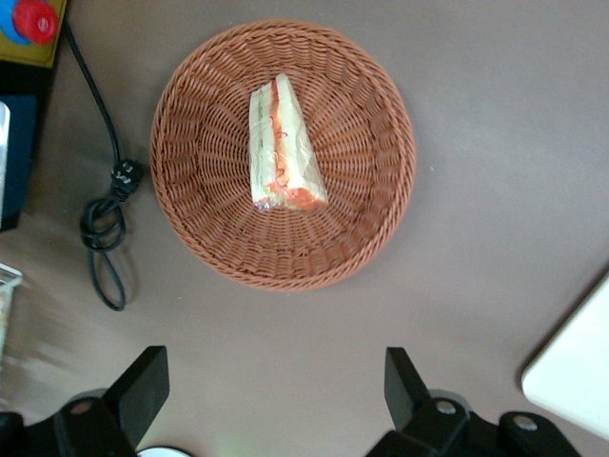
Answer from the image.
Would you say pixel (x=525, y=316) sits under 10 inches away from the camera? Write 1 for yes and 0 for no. 0
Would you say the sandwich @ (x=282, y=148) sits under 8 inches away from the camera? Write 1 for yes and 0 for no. 0
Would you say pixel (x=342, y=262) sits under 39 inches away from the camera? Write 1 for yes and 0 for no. 1
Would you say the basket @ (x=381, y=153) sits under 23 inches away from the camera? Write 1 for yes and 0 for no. 1
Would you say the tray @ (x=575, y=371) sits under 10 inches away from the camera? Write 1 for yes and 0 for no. 0
